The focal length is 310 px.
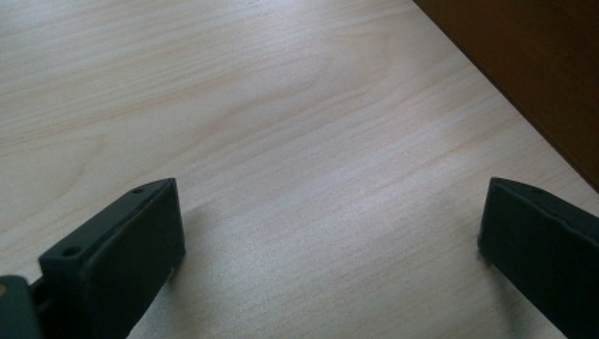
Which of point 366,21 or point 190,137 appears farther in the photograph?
point 366,21

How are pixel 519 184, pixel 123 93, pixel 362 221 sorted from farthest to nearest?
pixel 123 93, pixel 362 221, pixel 519 184

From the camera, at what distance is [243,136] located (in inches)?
4.78

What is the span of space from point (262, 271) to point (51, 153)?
0.094m

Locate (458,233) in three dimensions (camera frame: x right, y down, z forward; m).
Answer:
(0.055, 0.022, 0.105)

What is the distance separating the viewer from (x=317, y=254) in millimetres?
102

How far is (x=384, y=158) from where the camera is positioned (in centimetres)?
11.7

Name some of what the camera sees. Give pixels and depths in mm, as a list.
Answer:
- box wall [537, 64]: 113 mm

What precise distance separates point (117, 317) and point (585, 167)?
15.4 cm

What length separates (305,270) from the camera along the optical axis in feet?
0.329

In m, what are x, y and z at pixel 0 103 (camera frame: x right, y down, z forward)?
(-0.123, -0.027, 0.126)

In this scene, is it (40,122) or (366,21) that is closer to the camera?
(40,122)

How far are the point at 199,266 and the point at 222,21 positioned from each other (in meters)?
0.114

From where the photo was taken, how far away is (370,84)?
13.2 cm

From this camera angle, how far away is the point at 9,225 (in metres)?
0.106

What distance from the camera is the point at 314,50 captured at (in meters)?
0.140

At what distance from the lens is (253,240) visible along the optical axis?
0.104m

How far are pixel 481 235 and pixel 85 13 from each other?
7.74 inches
